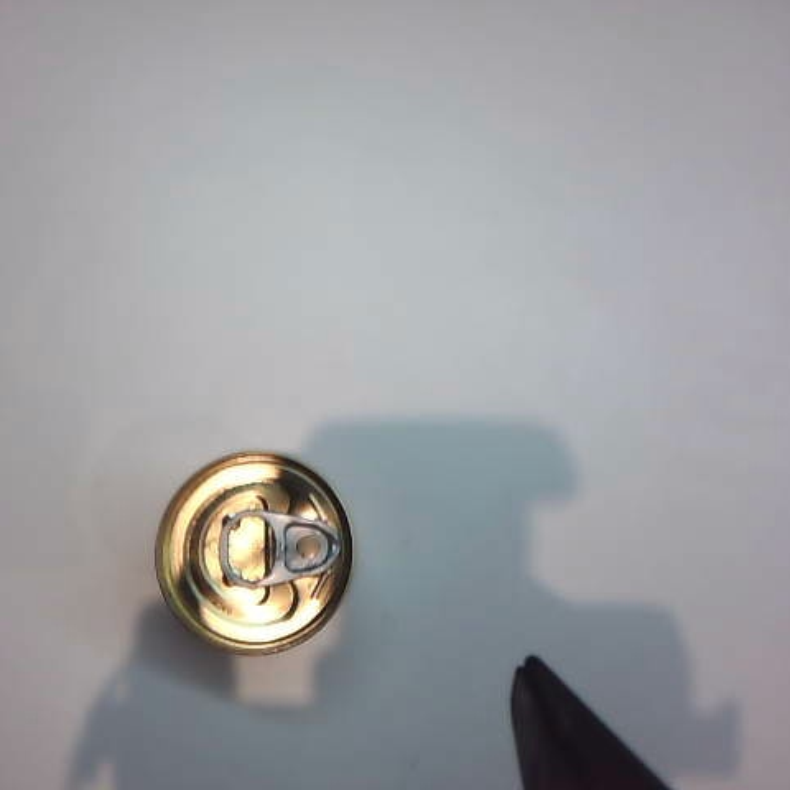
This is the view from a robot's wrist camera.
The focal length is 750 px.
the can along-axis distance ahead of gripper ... 0.09 meters
